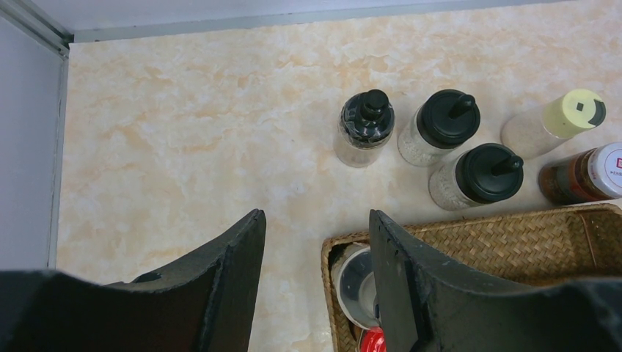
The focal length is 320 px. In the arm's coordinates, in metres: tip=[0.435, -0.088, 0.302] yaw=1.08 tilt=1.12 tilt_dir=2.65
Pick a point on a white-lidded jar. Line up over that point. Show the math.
White-lidded jar: pixel (586, 172)
Spot straight below the gripper: (316, 243)
Error right in the picture ~ 0.307 m
Error up in the picture ~ 0.075 m
Picture right, in the arm's axes = (cos(yaw), sin(yaw)) = (cos(1.08), sin(1.08)) = (0.471, 0.882)
Picture up, in the arm's axes = (-sin(yaw), cos(yaw)) = (-0.882, 0.471)
Move = error right * picture right + error up * picture up = 0.307 * (0.471, 0.882) + 0.075 * (-0.882, 0.471) = (0.078, 0.306) m
Target = tip + move = (0.435, -0.088) + (0.078, 0.306) = (0.513, 0.218) m
Length of the move = sqrt(0.078**2 + 0.306**2) = 0.316 m
Lined up already (within 0.02 m)? 0.316 >= 0.02, so no
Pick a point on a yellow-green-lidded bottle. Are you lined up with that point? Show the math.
Yellow-green-lidded bottle: pixel (565, 116)
Spot straight below the gripper: (316, 243)
Error right in the picture ~ 0.271 m
Error up in the picture ~ 0.130 m
Picture right, in the arm's axes = (cos(yaw), sin(yaw)) = (cos(1.08), sin(1.08)) = (0.471, 0.882)
Picture up, in the arm's axes = (-sin(yaw), cos(yaw)) = (-0.882, 0.471)
Move = error right * picture right + error up * picture up = 0.271 * (0.471, 0.882) + 0.130 * (-0.882, 0.471) = (0.013, 0.300) m
Target = tip + move = (0.435, -0.088) + (0.013, 0.300) = (0.448, 0.212) m
Length of the move = sqrt(0.013**2 + 0.300**2) = 0.300 m
Lined up (within 0.02 m)? 0.300 >= 0.02, so no
